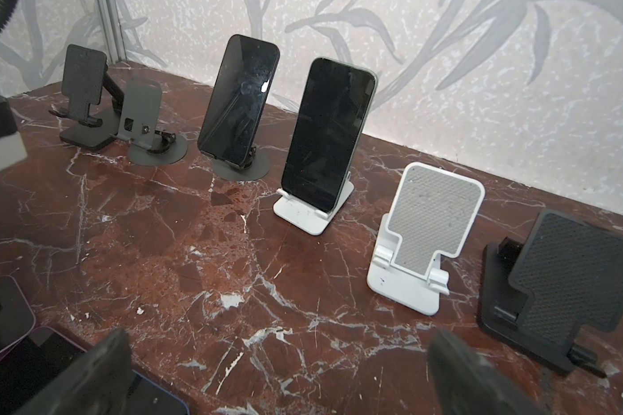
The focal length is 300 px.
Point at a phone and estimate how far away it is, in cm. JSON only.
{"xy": [339, 85], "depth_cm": 30.1}
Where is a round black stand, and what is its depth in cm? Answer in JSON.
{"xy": [259, 168], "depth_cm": 43.2}
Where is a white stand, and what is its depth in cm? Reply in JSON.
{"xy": [306, 217], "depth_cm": 35.3}
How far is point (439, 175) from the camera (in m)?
0.264
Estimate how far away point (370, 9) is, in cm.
48.2
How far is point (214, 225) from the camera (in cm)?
34.4
